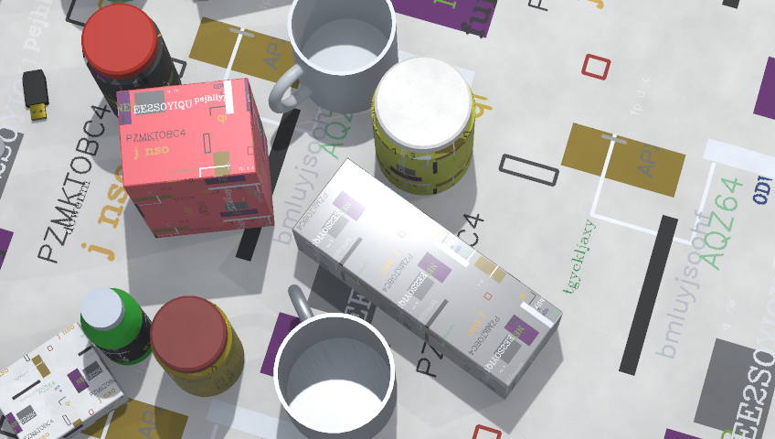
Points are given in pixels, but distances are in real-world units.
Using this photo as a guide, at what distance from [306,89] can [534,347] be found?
0.919 ft

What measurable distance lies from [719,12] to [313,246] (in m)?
0.392

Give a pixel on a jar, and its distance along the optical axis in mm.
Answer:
(196, 346), 1372 mm

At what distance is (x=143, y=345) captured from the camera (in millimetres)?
1454

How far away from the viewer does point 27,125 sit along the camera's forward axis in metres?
1.540

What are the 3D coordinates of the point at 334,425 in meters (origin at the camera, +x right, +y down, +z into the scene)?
(-0.041, 0.160, 1.472)

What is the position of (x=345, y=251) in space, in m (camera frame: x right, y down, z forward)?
(-0.032, 0.025, 1.438)

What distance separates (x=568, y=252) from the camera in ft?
4.934

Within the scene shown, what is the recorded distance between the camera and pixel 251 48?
5.087ft

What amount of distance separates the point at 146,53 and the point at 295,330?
0.233 m

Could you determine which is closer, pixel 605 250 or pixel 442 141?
pixel 442 141

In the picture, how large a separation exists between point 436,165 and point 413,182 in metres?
0.050

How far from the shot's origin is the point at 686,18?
1.547m

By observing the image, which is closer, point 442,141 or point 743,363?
point 442,141

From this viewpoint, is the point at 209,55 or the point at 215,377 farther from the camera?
the point at 209,55

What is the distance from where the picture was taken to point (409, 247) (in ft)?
4.715

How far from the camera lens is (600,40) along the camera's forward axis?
1.545 meters

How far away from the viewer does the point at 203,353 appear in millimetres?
1371
